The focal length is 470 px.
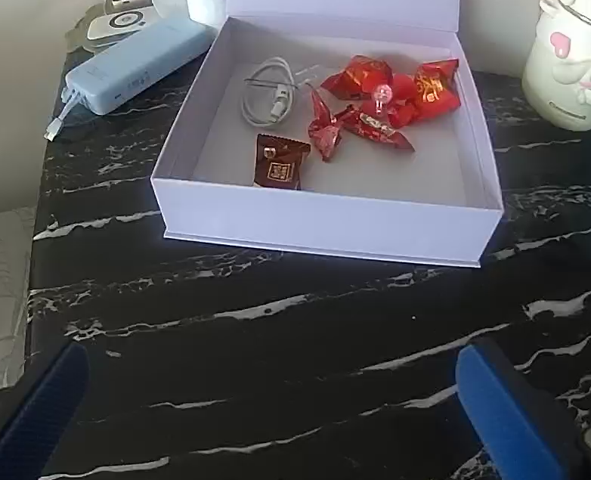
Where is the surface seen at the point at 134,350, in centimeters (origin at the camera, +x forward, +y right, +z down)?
(27.6, -10.1, 7.1)

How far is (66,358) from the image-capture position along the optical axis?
3.76 inches

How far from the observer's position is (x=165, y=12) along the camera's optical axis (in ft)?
1.555

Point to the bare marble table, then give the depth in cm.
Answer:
[291, 359], 27.4 cm

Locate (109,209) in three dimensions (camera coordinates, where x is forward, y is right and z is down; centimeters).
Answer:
(34.3, -14.6, -2.3)

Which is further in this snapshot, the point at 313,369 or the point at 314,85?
the point at 314,85

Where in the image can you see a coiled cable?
(272, 91)

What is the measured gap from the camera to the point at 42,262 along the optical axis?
312 millimetres

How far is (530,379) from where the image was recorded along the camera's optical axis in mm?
260

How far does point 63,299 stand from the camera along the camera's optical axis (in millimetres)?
295

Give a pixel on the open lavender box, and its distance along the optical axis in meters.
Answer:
(329, 215), 0.287 meters

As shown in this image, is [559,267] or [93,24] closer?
[559,267]

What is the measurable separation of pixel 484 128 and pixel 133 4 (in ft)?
1.479

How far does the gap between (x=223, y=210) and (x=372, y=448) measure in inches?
6.78

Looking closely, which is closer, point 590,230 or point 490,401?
point 490,401

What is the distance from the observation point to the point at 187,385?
264mm

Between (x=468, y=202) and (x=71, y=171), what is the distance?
329 millimetres

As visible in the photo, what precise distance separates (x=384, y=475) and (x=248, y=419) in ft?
0.275

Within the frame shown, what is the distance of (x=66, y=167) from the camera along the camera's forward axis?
0.370 meters

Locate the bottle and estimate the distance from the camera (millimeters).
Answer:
(586, 49), 316 millimeters

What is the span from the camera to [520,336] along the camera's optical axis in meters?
0.278
